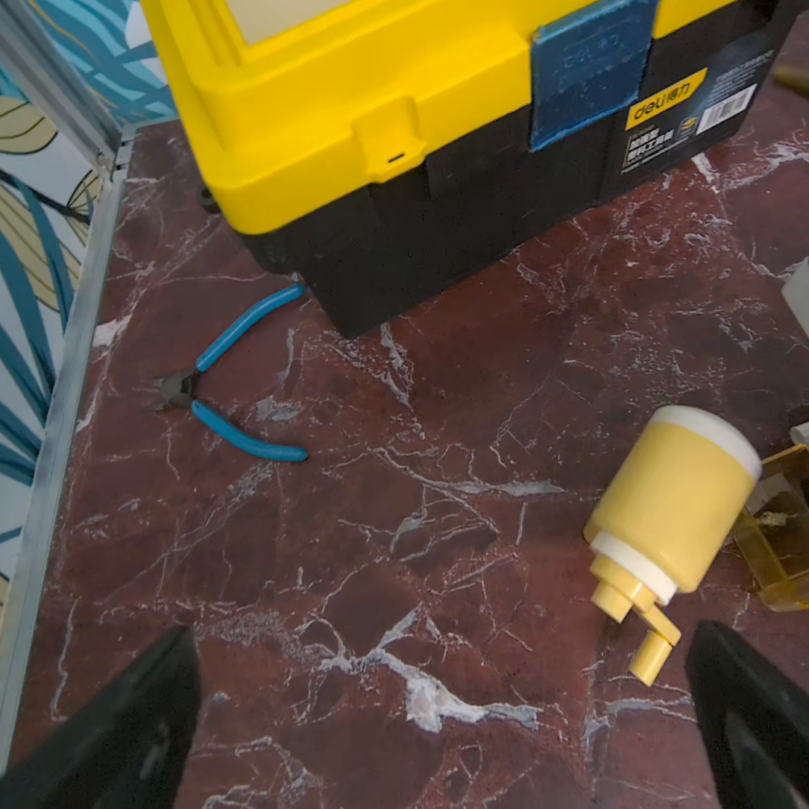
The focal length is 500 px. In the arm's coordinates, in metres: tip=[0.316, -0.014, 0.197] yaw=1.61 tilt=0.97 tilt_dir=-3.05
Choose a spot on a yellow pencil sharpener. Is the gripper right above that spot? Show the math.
Yellow pencil sharpener: at (671, 503)
Going straight down, the gripper lands at: (475, 648)
Offset right in the picture ≈ 0.082 m
Offset up in the picture ≈ 0.047 m
Picture right, in the arm's axes = (cos(yaw), sin(yaw)) = (cos(1.61), sin(1.61)) = (-0.039, 0.999)
Picture up, in the arm's axes = (-sin(yaw), cos(yaw)) = (-0.999, -0.039)
Move = offset right × picture right + offset up × picture up = 0.082 × (-0.039, 0.999) + 0.047 × (-0.999, -0.039) = (-0.050, 0.080) m
Target = tip + move = (0.316, -0.014) + (-0.050, 0.080) = (0.266, 0.066) m
Length of the move = √((-0.050)² + 0.080²) = 0.094 m
Lined up (within 0.02 m)? 0.094 ≥ 0.02, so no
